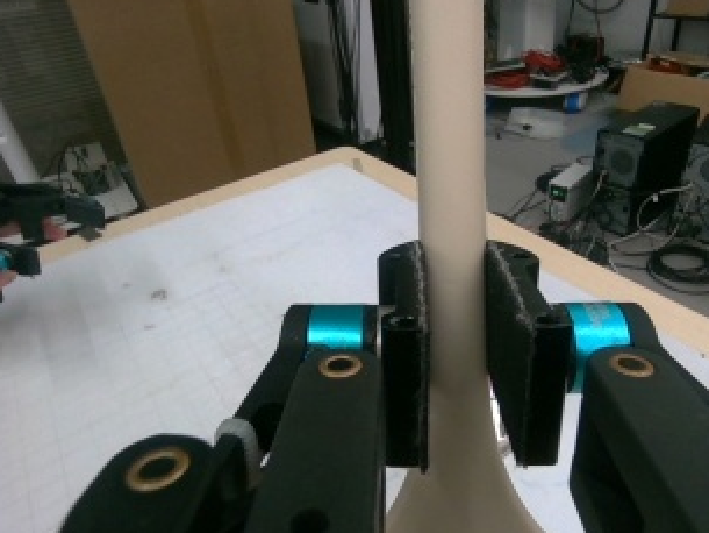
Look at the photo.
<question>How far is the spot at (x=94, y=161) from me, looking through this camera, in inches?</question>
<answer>92.3in</answer>
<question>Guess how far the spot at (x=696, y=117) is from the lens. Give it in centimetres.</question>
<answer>160.1cm</answer>
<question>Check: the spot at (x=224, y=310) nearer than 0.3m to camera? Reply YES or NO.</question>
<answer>NO</answer>
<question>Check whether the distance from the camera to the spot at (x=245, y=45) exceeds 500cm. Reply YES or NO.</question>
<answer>NO</answer>
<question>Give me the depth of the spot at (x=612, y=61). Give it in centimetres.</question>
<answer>285.6cm</answer>
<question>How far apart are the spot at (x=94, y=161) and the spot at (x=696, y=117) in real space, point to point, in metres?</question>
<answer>2.422m</answer>
